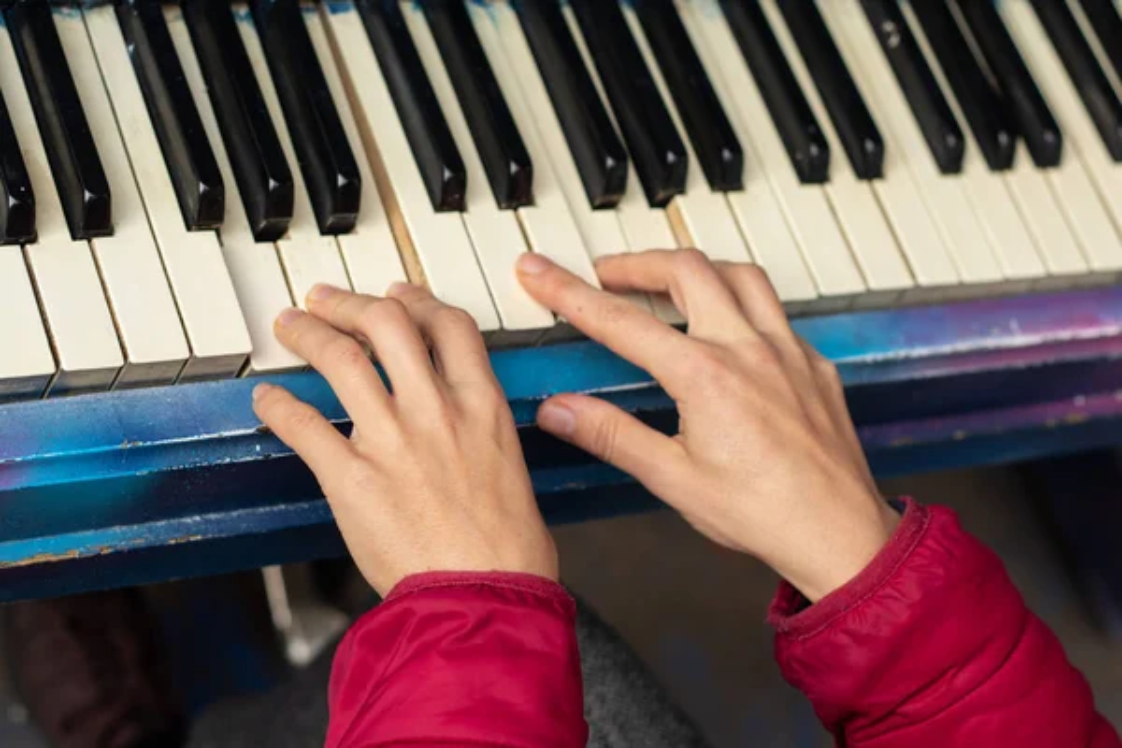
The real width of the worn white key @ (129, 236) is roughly twenty millimetres.
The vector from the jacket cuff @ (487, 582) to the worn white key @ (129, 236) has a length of one hundred seventy-nine millimetres.
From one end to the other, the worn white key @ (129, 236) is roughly one hundred thirty-three millimetres.
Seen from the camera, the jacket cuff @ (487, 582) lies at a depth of six hundred ninety-nine millimetres.
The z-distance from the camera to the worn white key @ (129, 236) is seven hundred forty millimetres.
